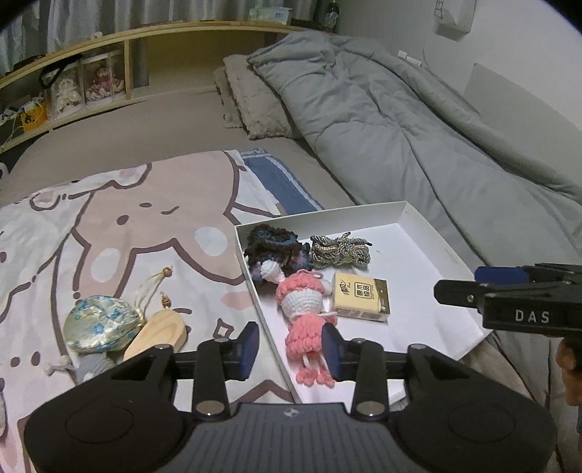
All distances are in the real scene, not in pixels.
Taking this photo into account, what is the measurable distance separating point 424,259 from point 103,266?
1.703 ft

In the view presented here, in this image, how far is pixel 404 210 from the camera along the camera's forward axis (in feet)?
1.533

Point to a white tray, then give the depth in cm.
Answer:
[429,233], 42.5 cm

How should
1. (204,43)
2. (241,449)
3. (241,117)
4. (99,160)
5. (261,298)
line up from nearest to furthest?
(241,449), (261,298), (99,160), (241,117), (204,43)

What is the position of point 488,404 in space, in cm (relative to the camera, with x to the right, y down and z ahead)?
(5.2, 3.7, 5.1)

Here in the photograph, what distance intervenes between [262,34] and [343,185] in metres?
1.024

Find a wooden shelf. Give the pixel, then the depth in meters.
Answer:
[127,70], 0.641 meters

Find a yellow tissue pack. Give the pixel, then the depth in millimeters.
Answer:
(362, 298), 326 millimeters

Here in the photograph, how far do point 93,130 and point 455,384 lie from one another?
3.252 feet

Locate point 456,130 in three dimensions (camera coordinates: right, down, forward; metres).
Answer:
(0.457, -0.373, 0.579)

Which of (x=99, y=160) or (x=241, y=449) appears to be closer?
(x=241, y=449)

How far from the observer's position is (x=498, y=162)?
53.5 centimetres

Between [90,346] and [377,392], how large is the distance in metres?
0.275

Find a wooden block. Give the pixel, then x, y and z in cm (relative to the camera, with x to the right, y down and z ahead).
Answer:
(156, 335), at (-14.8, 7.6, 26.8)

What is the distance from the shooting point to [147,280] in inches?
12.99

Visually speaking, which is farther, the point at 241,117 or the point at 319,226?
the point at 241,117

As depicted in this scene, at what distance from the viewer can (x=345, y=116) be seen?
1.869 ft

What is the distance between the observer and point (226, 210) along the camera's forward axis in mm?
436

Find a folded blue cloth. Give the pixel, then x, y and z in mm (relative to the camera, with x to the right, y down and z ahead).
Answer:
(280, 182), at (-20, -162, 511)

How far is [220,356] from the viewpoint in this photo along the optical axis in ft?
0.307

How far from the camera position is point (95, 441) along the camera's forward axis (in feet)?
0.127

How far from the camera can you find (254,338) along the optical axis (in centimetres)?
12.7

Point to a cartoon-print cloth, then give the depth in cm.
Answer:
(109, 233), 36.7 cm
